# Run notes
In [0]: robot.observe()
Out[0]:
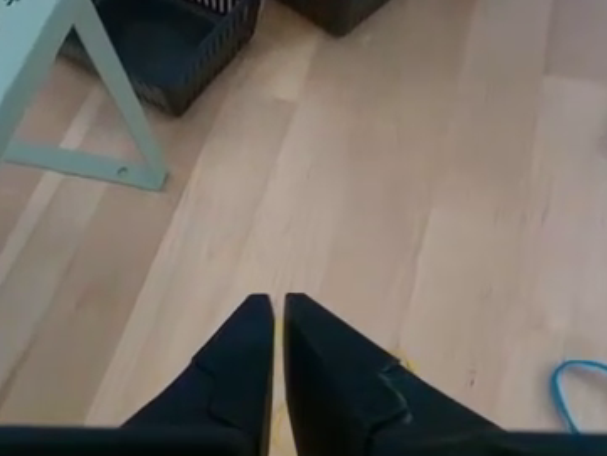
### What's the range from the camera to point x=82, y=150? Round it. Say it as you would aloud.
thirty-four centimetres

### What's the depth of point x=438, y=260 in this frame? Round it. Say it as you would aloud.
thirty centimetres

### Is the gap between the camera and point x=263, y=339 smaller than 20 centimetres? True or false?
true

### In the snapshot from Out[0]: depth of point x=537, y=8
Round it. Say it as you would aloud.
thirty-eight centimetres

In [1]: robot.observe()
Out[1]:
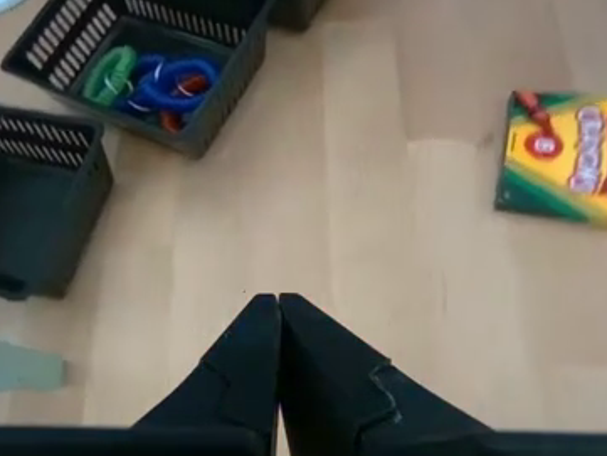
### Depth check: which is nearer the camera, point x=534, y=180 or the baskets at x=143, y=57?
point x=534, y=180

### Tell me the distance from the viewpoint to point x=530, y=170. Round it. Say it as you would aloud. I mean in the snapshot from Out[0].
thirty-three centimetres

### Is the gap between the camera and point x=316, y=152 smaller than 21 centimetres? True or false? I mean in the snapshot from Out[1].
false

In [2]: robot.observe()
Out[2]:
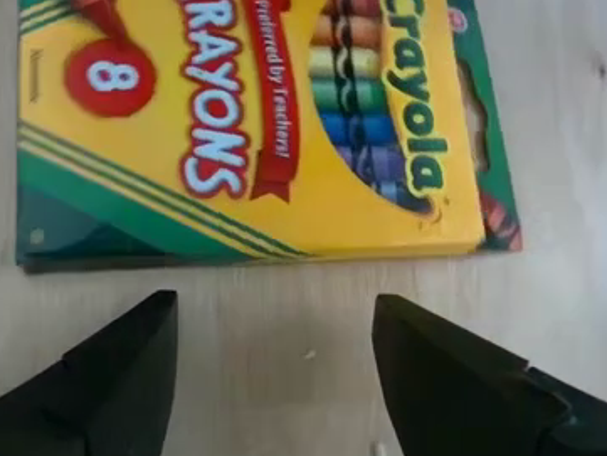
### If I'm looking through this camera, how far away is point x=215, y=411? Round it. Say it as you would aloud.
ten centimetres

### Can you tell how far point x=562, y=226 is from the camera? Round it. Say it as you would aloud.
fourteen centimetres

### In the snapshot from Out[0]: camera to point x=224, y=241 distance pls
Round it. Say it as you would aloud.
thirty-one centimetres

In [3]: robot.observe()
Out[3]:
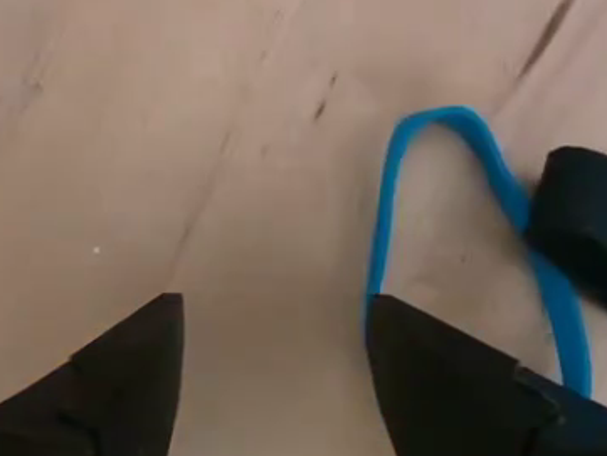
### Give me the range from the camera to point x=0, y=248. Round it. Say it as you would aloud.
eleven centimetres

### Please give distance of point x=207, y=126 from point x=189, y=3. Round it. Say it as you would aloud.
three centimetres

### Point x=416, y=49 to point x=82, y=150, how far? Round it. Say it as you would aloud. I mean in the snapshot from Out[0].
twenty-three centimetres

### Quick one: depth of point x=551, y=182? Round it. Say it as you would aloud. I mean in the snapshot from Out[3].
eleven centimetres

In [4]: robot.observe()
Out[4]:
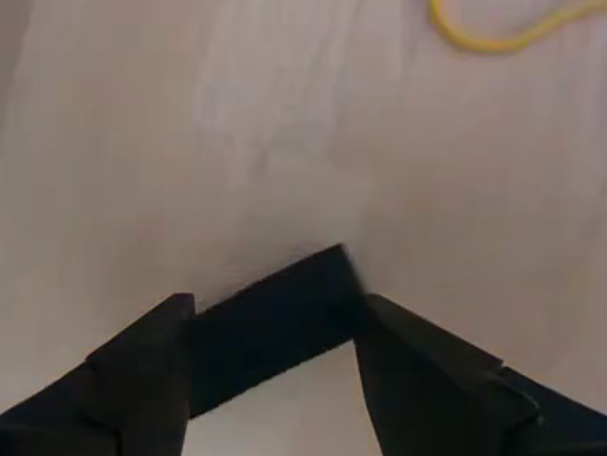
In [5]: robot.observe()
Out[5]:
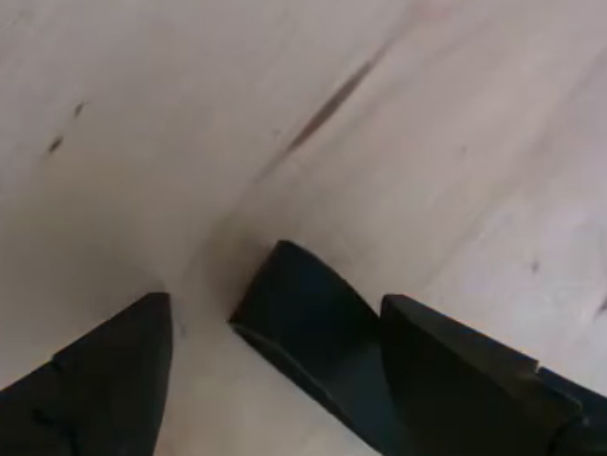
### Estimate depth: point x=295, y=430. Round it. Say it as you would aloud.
eleven centimetres

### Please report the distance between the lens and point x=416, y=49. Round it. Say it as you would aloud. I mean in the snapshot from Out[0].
thirty-seven centimetres

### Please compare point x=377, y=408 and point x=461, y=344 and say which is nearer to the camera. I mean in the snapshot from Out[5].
point x=461, y=344

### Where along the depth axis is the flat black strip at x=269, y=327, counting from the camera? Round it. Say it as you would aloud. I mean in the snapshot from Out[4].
twelve centimetres

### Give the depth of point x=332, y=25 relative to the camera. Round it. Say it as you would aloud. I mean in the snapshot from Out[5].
ten centimetres

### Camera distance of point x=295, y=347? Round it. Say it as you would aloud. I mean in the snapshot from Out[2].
eleven centimetres

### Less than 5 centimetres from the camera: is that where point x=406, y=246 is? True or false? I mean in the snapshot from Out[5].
false

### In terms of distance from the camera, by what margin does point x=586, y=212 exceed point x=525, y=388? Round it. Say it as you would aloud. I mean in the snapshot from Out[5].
five centimetres

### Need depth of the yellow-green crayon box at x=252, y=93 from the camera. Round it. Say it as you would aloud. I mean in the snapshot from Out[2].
eleven centimetres

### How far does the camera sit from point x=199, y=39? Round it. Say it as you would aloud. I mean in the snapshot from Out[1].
thirty-eight centimetres

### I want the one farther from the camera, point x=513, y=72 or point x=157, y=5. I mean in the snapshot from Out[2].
point x=513, y=72

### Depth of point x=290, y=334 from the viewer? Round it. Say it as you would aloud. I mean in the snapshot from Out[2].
eleven centimetres

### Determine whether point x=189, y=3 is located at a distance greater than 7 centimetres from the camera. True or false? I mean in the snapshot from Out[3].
true

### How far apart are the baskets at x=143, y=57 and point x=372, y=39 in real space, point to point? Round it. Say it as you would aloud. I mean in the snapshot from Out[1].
sixteen centimetres

